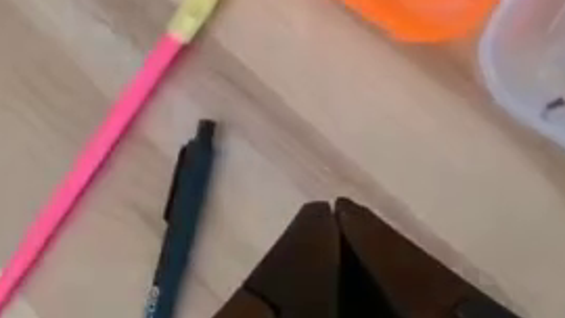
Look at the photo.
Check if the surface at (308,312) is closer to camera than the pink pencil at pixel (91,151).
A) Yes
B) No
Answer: A
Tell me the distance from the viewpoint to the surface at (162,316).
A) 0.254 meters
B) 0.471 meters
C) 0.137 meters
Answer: A
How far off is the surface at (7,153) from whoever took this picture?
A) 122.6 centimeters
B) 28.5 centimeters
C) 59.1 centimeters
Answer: B
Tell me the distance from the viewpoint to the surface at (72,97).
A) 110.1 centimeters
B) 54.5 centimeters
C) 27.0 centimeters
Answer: C
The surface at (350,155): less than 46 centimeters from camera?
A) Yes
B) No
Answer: A
